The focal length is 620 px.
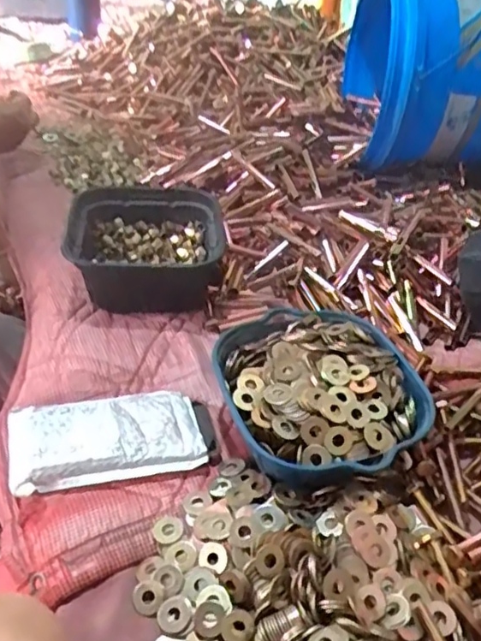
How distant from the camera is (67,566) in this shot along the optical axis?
47.3 cm

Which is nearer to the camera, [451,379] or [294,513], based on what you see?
[294,513]

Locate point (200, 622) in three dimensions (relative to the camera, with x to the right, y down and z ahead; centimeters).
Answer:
(-3.0, 22.5, 44.8)

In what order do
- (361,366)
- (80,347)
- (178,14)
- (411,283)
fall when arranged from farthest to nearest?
(178,14) > (411,283) > (80,347) > (361,366)

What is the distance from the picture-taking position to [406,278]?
2.506 feet

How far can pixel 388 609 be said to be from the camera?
1.442 ft

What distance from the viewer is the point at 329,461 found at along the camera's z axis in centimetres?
51.4

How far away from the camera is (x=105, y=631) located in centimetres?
44.5

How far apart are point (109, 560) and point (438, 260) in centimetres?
55.8

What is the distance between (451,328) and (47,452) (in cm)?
48.5

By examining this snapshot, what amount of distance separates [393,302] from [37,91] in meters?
0.860

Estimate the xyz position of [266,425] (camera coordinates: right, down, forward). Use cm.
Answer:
(2.2, 9.0, 51.8)

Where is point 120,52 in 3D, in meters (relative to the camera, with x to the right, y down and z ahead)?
(-0.277, -0.620, 1.483)

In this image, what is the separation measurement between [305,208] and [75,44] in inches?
39.45

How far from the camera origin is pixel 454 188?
0.908 meters

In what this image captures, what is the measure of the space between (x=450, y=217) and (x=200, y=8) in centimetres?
91.1

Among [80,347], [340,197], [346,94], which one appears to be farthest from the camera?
[346,94]

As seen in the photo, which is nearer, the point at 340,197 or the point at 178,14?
the point at 340,197

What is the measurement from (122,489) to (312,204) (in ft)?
1.631

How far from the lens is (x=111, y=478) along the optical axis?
52.7cm

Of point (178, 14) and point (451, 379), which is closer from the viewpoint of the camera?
point (451, 379)

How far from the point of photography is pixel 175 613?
45.8 cm

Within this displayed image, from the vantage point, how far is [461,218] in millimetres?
862
